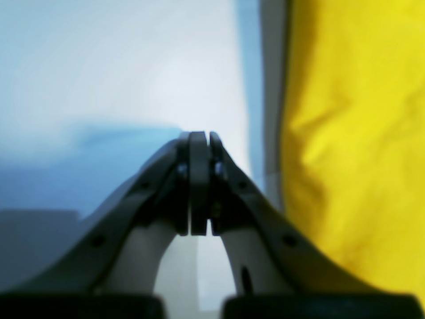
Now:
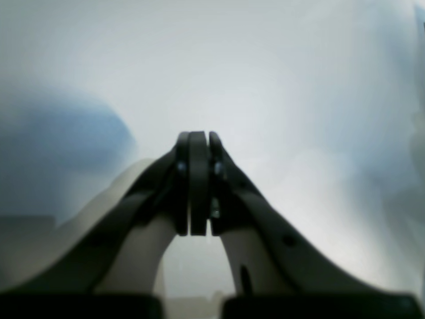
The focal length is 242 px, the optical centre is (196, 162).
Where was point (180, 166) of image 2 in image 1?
on the gripper
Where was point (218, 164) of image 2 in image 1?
on the gripper
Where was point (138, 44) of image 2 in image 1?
out of view
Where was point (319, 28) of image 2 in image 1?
out of view
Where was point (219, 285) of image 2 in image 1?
out of view
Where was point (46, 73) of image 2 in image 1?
out of view
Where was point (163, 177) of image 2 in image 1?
on the gripper
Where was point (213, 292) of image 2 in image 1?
out of view
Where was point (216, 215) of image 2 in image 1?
on the gripper
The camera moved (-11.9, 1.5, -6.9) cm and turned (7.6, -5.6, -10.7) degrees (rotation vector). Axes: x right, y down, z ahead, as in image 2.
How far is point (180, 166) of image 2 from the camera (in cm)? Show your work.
Match in image 1: it moves with the camera, so can't triangulate
Depth: about 9.5 cm
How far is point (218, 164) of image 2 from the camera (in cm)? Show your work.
Match in image 1: it moves with the camera, so can't triangulate
Depth: about 9.5 cm
